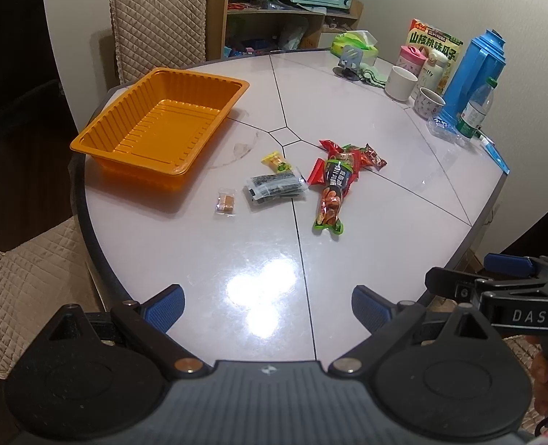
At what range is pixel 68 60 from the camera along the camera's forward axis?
0.865 m

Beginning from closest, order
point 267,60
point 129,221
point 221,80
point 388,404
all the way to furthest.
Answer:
point 388,404
point 129,221
point 221,80
point 267,60

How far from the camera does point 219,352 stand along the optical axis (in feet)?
0.898

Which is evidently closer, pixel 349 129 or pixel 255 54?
pixel 349 129

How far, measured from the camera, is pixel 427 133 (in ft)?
2.016

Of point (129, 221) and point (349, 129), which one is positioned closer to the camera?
point (129, 221)

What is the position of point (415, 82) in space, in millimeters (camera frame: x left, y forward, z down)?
(-412, 626, -401)

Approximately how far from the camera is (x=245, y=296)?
315 millimetres

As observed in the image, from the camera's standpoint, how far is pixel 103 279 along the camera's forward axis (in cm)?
29.1

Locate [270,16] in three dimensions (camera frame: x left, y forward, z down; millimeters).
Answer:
(13, 1328, -1280)

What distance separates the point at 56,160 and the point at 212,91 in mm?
1495

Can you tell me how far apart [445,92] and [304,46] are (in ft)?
3.218

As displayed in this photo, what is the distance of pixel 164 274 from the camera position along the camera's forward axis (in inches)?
12.29

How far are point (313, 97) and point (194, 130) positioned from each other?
1.000 feet

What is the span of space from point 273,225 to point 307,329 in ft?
0.489

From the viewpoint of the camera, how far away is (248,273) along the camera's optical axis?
33.3cm

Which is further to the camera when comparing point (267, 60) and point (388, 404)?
point (267, 60)

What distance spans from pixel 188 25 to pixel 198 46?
128 millimetres

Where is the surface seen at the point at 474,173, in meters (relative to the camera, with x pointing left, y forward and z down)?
(-0.529, 0.562, -0.128)

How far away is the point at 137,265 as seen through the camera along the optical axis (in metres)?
0.311

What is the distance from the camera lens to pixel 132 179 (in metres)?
0.371

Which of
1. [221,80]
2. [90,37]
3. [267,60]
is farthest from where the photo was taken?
[90,37]

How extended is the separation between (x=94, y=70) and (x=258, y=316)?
147.6cm
